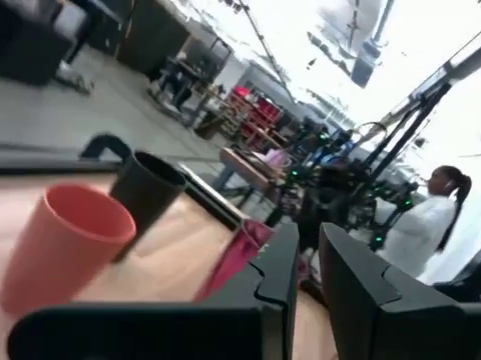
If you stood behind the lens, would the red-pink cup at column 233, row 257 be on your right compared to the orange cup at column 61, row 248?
Yes
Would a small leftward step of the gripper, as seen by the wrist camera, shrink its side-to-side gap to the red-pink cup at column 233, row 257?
Yes
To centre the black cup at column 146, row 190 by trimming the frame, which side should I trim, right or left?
Right
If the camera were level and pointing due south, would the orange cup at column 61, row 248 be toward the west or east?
East
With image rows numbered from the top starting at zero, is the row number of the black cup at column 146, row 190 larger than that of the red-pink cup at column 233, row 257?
No
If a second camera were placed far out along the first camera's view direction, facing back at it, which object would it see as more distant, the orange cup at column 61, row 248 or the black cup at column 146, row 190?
The orange cup
